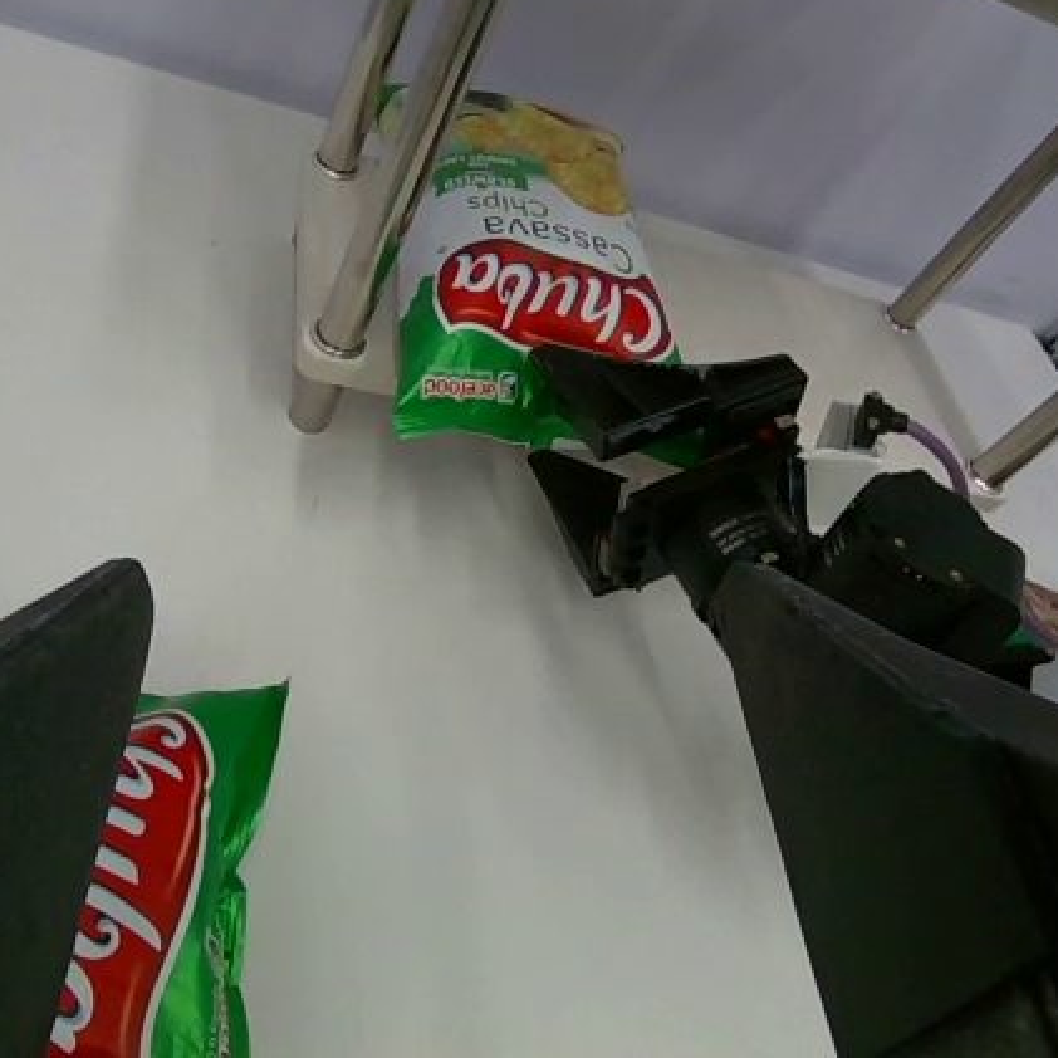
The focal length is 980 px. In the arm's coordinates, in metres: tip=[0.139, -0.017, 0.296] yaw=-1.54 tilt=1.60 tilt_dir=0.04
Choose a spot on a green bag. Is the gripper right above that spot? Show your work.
Green bag: pixel (154, 976)
Spot straight below the gripper: (196, 969)
Offset right in the image ≈ -0.013 m
Offset up in the image ≈ -0.004 m
Image right, in the arm's axes = (cos(yaw), sin(yaw)) = (cos(-1.54), sin(-1.54)) = (0.031, -1.000)
Image up, in the arm's axes = (-sin(yaw), cos(yaw)) = (1.000, 0.031)
Move = offset right × image right + offset up × image up = -0.013 × (0.031, -1.000) + (-0.004) × (1.000, 0.031) = (-0.004, 0.013) m
Goal = tip + move = (0.139, -0.017) + (-0.004, 0.013) = (0.135, -0.004) m
Distance to move = √((-0.004)² + 0.013²) = 0.014 m
Lined up (within 0.02 m)? 0.014 < 0.02, so yes
